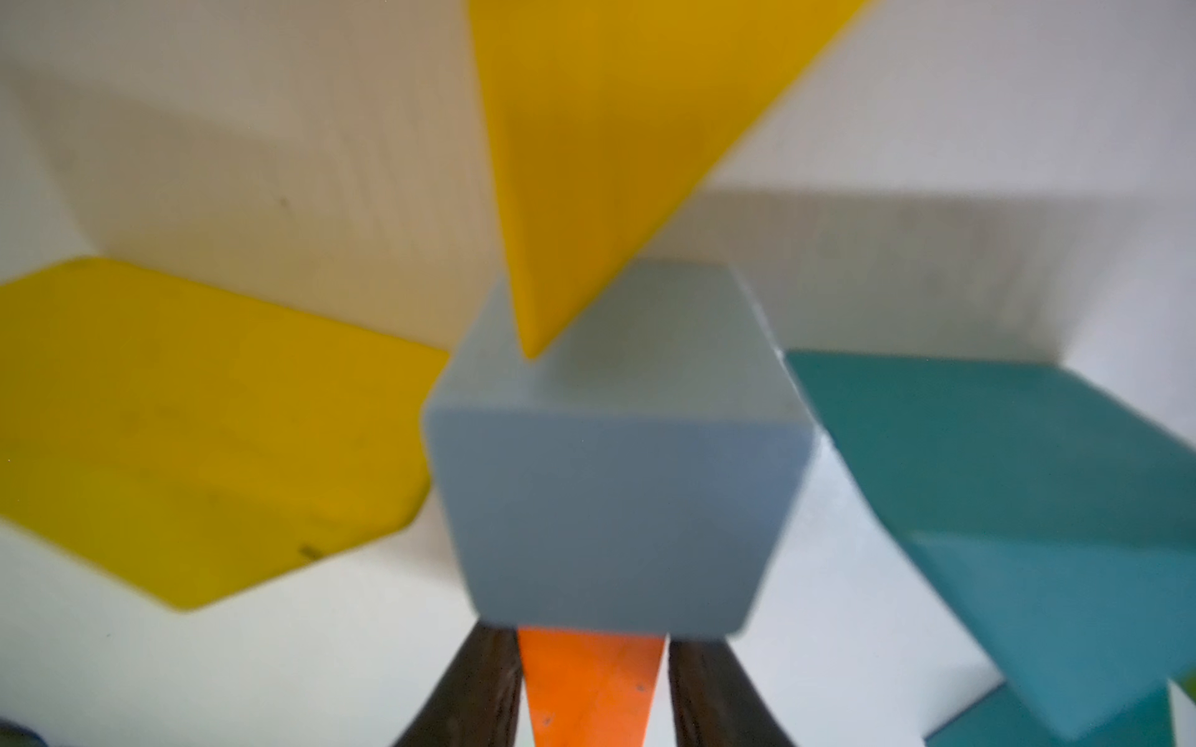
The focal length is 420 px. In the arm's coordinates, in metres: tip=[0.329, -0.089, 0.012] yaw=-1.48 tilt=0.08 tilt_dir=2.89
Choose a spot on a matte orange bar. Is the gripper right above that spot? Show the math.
Matte orange bar: at (592, 685)
Going straight down, the gripper lands at: (596, 607)
Gap right in the image ≈ -0.001 m
Gap up in the image ≈ -0.005 m
Image right, in the arm's axes = (cos(yaw), sin(yaw)) = (cos(-1.48), sin(-1.48)) = (0.091, -0.996)
Image up, in the arm's axes = (-sin(yaw), cos(yaw)) = (0.996, 0.091)
Move = gap right × image right + gap up × image up = -0.001 × (0.091, -0.996) + (-0.005) × (0.996, 0.091) = (-0.005, 0.001) m
Target = tip + move = (0.329, -0.089) + (-0.005, 0.001) = (0.324, -0.088) m
Length of the move = √((-0.005)² + 0.001²) = 0.005 m
Lined up (within 0.02 m)? 0.005 < 0.02, so yes
